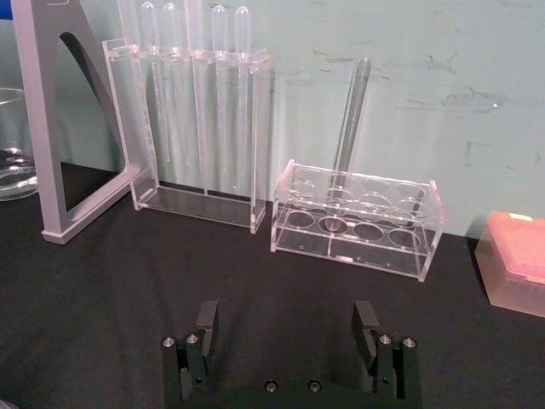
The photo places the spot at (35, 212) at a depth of 39.1 centimeters.
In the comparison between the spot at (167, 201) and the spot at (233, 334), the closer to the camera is the spot at (233, 334).
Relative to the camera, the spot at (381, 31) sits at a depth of 30.6 centimeters.
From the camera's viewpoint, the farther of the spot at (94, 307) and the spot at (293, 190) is the spot at (293, 190).
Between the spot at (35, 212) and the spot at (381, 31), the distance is 42.4 centimeters.
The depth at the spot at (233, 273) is 32.1 centimeters.
